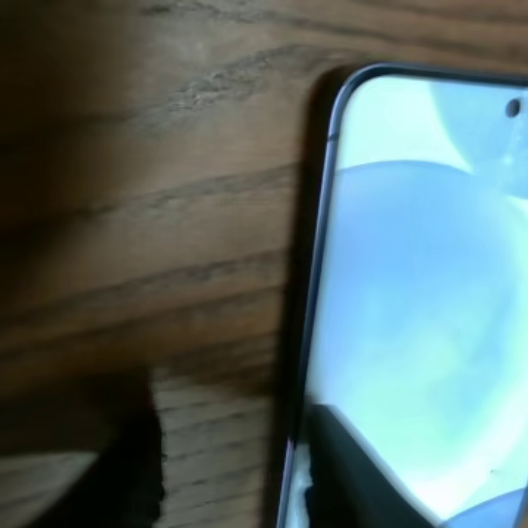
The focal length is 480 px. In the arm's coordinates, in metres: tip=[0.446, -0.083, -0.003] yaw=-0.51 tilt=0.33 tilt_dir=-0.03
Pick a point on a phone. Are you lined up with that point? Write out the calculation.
Phone: at (481, 163)
Spot straight below the gripper: (205, 418)
Gap right in the image ~ 0.053 m
Gap up in the image ~ 0.053 m
Image right, in the arm's axes = (cos(yaw), sin(yaw)) = (cos(-0.51), sin(-0.51)) = (0.873, -0.488)
Image up, in the arm's axes = (-sin(yaw), cos(yaw)) = (0.488, 0.873)
Move = gap right * image right + gap up * image up = 0.053 * (0.873, -0.488) + 0.053 * (0.488, 0.873) = (0.072, 0.020) m
Goal = tip + move = (0.446, -0.083) + (0.072, 0.020) = (0.518, -0.063) m
Distance to move = sqrt(0.072**2 + 0.020**2) = 0.075 m
Lined up (within 0.02 m)? 0.075 >= 0.02, so no
